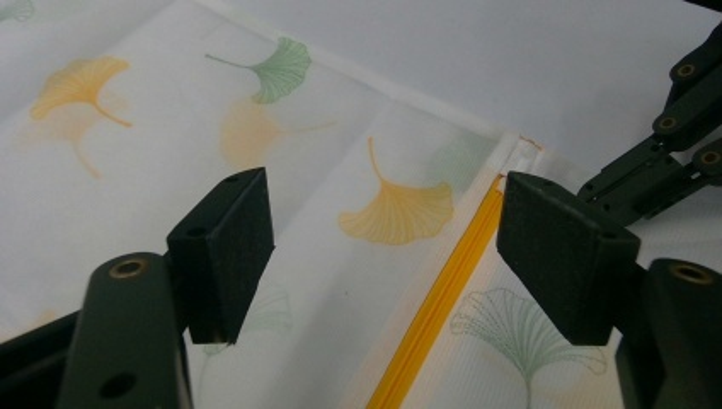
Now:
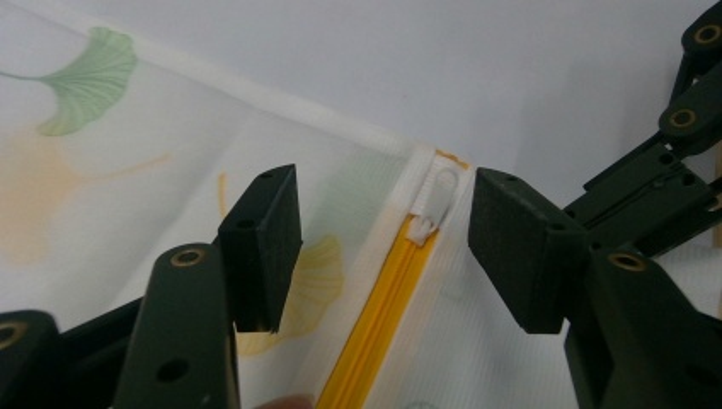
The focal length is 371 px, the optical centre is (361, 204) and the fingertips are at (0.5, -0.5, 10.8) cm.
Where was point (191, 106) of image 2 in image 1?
[348, 93]
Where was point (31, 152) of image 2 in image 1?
[247, 112]
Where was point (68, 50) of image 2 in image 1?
[265, 51]
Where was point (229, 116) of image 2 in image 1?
[373, 102]
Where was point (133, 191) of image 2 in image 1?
[312, 144]
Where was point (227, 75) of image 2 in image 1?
[371, 75]
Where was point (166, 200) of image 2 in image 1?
[332, 151]
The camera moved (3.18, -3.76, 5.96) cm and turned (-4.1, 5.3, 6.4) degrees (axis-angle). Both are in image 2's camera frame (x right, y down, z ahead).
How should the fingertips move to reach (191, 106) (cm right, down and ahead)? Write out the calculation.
Match in image 1: (348, 93)
Lens distortion: small
Corrected for the turn = (348, 93) rotated by (4.1, -5.3, -6.4) degrees = (298, 66)
Shift in x = 298 - 191 = 107 px
Pixels from centre = 298 - 361 = -63 px
Depth = (focal length * move right - pixels from centre * move ahead) / shift = (371 * 3.18 - (-63) * 5.96) / 107 = (1179.78 - (-375.48)) / 107 = 1555.26 / 107 = 14.5 cm
Right of the camera = (x - centre x) * depth / focal length = (191 - 361) * 14.5 / 371 = -6.6 cm
Down from the camera = (y - centre y) * depth / focal length = (106 - 204) * 14.5 / 371 = -3.8 cm
Offset = (right, down, depth) - fingertips = (-6.6, -3.8, 14.5) - (0.5, -0.5, 10.8) = (-7.1, -3.3, 3.7) cm
Would the fingertips close on that exact spot? no
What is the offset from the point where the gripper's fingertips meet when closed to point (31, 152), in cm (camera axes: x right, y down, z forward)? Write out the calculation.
Match in image 1: (247, 112)
Lens distortion: small
Corrected for the turn = (247, 112) rotated by (4.1, -5.3, -6.4) degrees = (194, 96)
Shift in x = 194 - 31 = 163 px
Pixels from centre = 194 - 361 = -167 px
Depth = (focal length * move right - pixels from centre * move ahead) / shift = (371 * 3.18 - (-167) * 5.96) / 163 = (1179.78 - (-995.32)) / 163 = 2175.1 / 163 = 13.3 cm
Right of the camera: about -12.0 cm
Down from the camera: about -1.9 cm
Offset = (right, down, depth) - fingertips = (-12.0, -1.9, 13.3) - (0.5, -0.5, 10.8) = (-12.5, -1.4, 2.5) cm
Would the fingertips close on that exact spot? no
